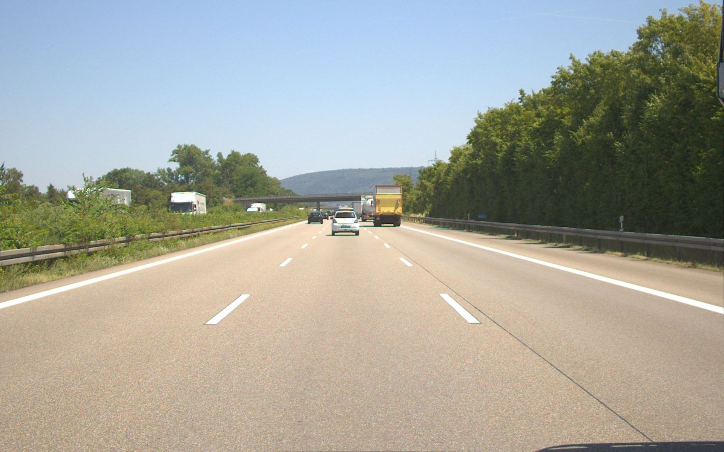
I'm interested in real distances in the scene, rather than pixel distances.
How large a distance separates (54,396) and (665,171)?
44211mm

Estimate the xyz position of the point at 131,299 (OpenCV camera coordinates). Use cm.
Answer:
(-381, 130, 2156)

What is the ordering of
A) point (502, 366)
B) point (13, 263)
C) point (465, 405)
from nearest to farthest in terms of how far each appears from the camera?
point (465, 405) → point (502, 366) → point (13, 263)

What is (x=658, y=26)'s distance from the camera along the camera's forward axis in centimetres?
5213

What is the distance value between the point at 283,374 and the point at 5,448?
4.03 m

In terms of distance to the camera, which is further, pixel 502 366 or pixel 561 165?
pixel 561 165

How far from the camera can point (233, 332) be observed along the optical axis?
1594 centimetres

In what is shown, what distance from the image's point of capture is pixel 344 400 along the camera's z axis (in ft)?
33.9

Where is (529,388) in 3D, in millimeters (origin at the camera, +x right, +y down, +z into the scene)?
(1449, 1418, 11022)

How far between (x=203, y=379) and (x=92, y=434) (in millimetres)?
2820

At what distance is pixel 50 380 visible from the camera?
11456 mm

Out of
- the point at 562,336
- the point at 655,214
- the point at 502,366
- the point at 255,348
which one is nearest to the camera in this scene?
the point at 502,366

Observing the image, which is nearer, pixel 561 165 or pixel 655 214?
pixel 655 214

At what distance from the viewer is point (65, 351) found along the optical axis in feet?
45.1

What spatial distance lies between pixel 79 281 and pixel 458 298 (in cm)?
889

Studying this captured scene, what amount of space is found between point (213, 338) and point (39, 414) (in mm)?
5698

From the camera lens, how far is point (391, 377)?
11.7m

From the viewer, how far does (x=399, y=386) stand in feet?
36.0

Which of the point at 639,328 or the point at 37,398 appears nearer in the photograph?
the point at 37,398

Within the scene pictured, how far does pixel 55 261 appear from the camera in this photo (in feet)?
98.3

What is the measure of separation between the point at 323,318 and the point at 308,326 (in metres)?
1.22

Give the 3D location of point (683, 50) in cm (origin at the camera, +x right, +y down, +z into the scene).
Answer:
(1192, -624, 4746)

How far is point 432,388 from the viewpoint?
36.0 ft
